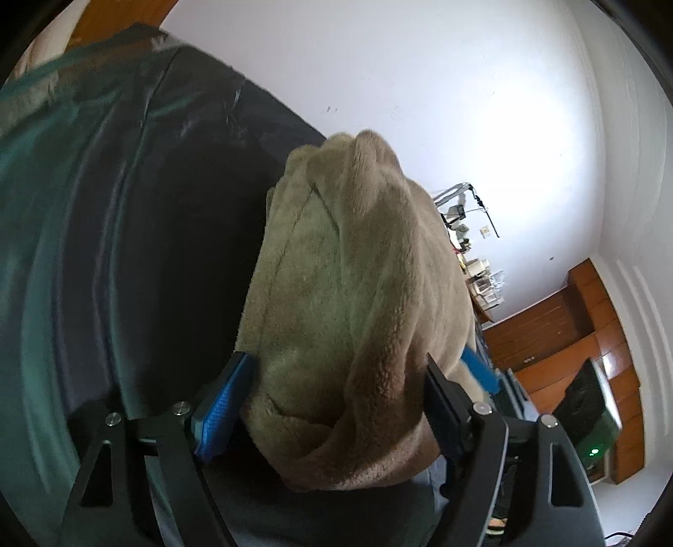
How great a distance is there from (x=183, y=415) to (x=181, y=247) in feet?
0.334

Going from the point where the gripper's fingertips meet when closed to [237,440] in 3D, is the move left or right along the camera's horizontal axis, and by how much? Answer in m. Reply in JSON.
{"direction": "left", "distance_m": 0.051}

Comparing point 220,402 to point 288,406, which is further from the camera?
point 288,406

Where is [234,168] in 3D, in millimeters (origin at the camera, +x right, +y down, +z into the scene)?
(-88, -105, 198)

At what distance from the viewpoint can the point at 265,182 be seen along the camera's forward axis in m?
0.223

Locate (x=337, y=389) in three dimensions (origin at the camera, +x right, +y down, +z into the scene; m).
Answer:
(0.001, 0.043, 0.104)

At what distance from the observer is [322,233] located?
0.124 metres

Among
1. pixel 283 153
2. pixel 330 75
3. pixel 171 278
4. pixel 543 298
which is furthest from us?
pixel 543 298

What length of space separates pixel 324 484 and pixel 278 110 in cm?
42.8

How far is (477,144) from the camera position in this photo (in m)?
1.351

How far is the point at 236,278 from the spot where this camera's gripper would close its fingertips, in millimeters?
79

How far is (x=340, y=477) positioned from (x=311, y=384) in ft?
0.140

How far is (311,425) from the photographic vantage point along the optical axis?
0.099 meters

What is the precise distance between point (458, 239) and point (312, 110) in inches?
61.60

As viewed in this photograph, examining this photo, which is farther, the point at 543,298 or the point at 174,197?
the point at 543,298

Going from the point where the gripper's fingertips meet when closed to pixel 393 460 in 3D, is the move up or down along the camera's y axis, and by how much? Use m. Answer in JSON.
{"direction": "down", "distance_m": 0.038}

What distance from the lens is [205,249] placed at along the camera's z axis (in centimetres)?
14.7

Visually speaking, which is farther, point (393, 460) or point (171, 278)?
point (171, 278)

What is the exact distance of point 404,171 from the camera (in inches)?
61.11

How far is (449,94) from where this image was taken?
107.7 centimetres

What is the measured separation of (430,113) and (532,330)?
3.311 meters

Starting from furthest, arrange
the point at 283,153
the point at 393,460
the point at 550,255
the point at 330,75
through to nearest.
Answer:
the point at 550,255 → the point at 330,75 → the point at 283,153 → the point at 393,460

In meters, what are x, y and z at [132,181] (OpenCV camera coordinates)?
(-0.129, -0.067, 0.118)

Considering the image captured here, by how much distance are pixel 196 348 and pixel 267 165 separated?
0.198 m

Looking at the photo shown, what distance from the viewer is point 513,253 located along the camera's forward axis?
7.257 feet

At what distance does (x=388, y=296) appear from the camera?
9.7 cm

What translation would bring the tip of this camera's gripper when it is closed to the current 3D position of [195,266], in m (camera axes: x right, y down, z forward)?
(-0.081, -0.047, 0.006)
